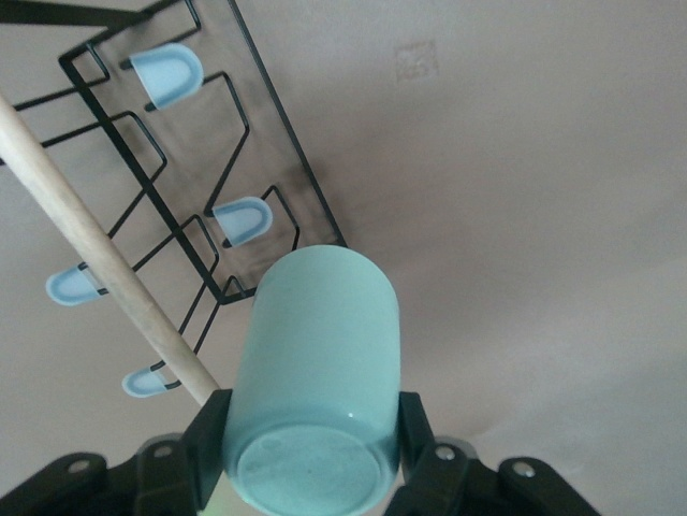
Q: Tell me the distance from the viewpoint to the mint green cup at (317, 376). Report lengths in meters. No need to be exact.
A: Maybe 0.12 m.
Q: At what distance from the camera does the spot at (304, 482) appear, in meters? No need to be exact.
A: Maybe 0.12 m.
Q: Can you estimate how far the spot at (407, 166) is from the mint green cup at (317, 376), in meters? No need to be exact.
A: Roughly 0.24 m.
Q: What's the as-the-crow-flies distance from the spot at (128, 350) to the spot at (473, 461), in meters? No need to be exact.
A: Close to 0.41 m.
